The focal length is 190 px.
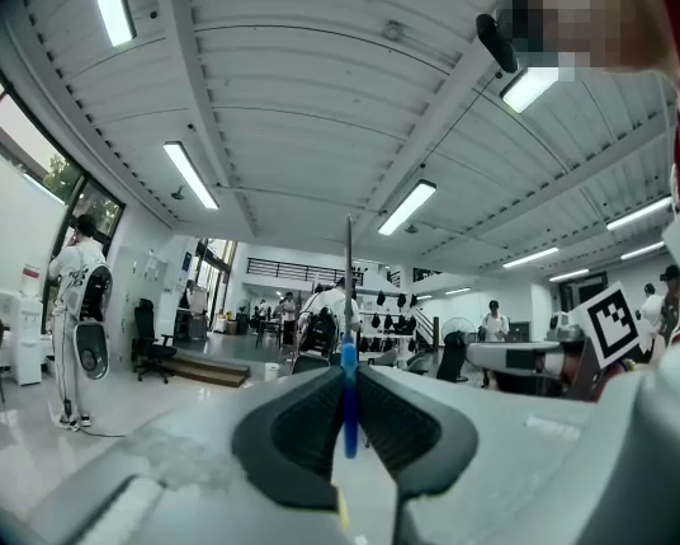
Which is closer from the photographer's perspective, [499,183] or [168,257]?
[499,183]

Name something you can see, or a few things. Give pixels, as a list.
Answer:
- blue handle [348,400]

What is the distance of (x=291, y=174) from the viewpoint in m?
2.066

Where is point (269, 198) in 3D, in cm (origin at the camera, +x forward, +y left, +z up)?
(256.2, 101.8, 105.9)

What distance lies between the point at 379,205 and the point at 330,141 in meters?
0.942

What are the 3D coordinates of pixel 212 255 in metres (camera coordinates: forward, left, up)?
(4.602, 3.431, 0.429)

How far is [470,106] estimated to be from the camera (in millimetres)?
1005

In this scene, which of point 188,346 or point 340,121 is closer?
point 340,121

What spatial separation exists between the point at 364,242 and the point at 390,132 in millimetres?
2389

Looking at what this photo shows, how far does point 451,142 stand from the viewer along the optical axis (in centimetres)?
140.6

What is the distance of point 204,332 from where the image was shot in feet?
13.420

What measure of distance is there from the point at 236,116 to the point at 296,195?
1.237 metres

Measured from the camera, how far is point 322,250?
3.782 meters

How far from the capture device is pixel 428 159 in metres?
1.651

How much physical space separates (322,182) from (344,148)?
594mm

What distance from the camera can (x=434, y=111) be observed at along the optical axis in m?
1.079

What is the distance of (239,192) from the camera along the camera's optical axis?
2319mm

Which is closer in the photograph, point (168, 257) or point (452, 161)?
point (452, 161)
